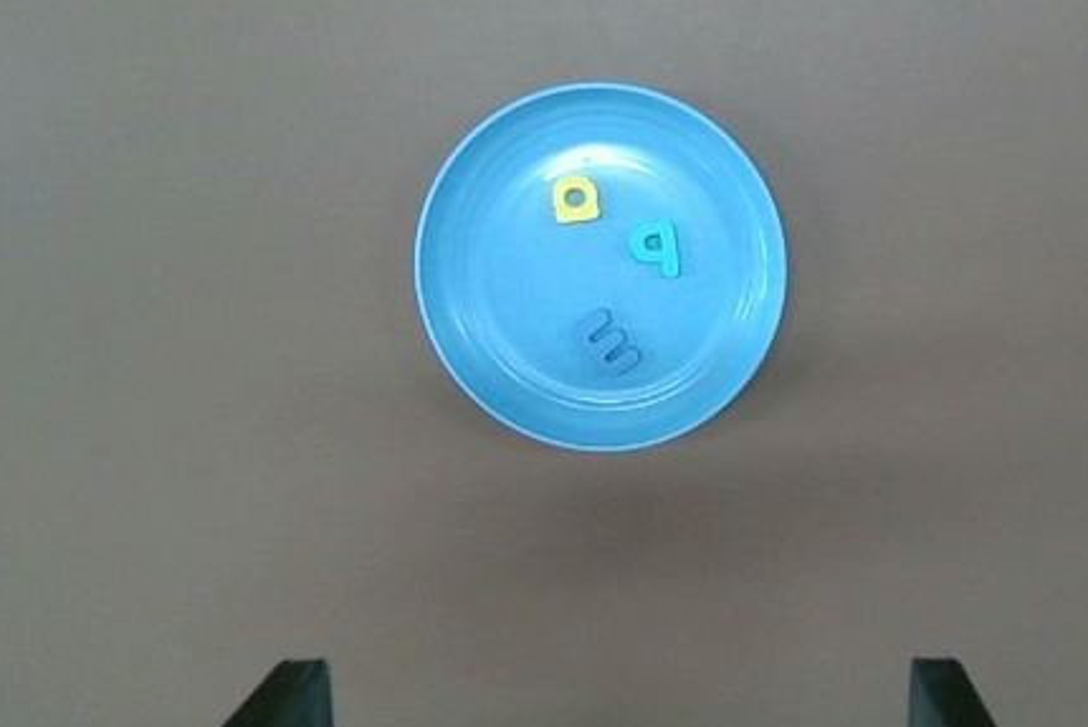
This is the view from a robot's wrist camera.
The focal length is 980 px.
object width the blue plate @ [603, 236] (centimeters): 19.7
